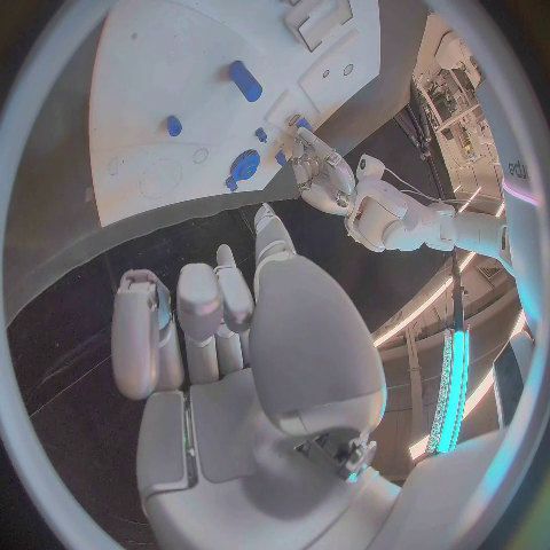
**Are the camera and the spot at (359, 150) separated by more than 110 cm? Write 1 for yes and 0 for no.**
0

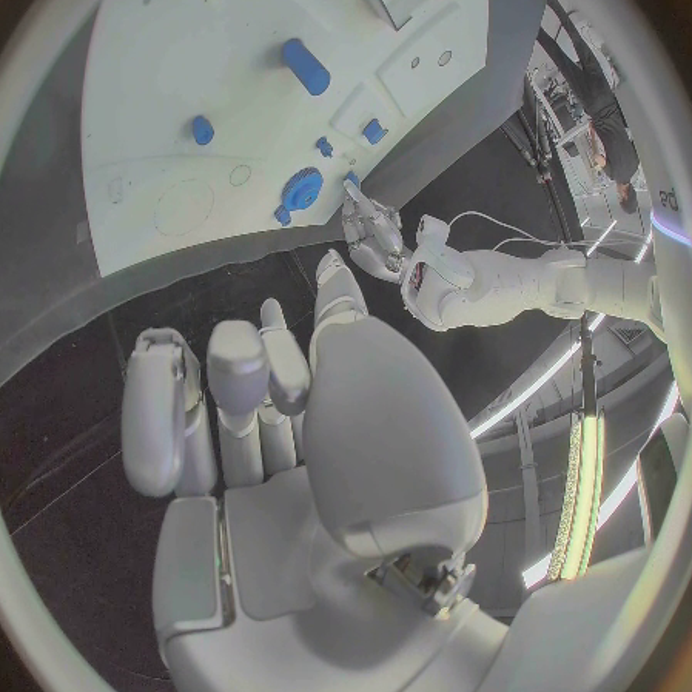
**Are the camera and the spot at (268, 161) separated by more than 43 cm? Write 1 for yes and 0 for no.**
0

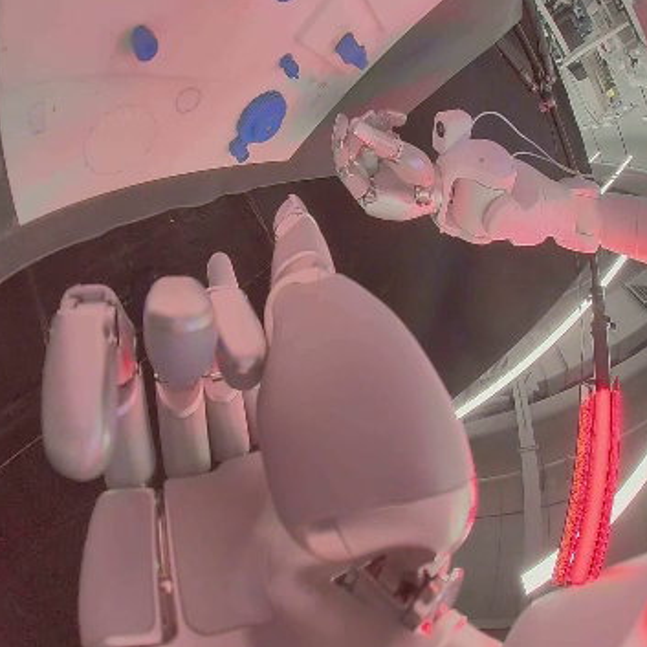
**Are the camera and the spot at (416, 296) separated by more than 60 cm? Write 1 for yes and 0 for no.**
1

